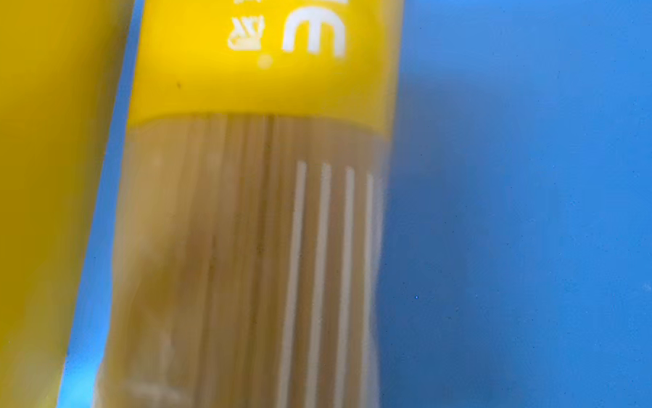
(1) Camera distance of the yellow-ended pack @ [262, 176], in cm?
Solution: Approx. 11.6 cm.
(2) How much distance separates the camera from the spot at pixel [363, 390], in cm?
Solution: Approx. 10.8 cm.
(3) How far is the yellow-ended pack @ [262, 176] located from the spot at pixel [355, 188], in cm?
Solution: Approx. 2.2 cm.
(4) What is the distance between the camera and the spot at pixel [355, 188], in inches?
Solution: Approx. 4.6 in.
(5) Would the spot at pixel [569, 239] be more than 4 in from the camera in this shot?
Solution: Yep.
